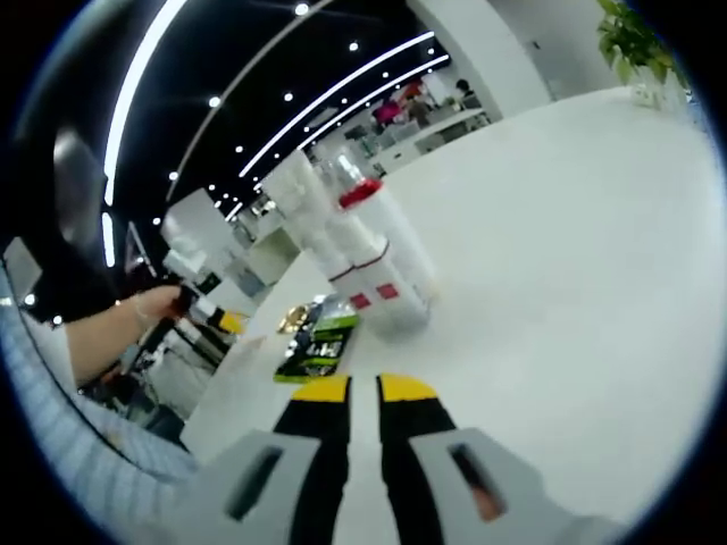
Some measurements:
The scene depth at the red cap near (356, 193) is eighteen centimetres.
The camera is separated from the spot at pixel (245, 285) by three hundred sixty-nine centimetres.
Between the red cap near (356, 193) and the spot at pixel (551, 228), the distance is twenty centimetres.
The distance separating the spot at pixel (398, 225) and the spot at pixel (245, 285) is roughly four hundred six centimetres.
The spot at pixel (518, 257) sits twenty centimetres from the camera.
The estimated depth of the spot at pixel (255, 334) from the camera is forty-five centimetres.
Seen from the camera, the spot at pixel (242, 430) lies at a depth of twenty-two centimetres.
Between the spot at pixel (551, 228) and the spot at pixel (548, 173), the greater distance from the camera belongs to the spot at pixel (548, 173).
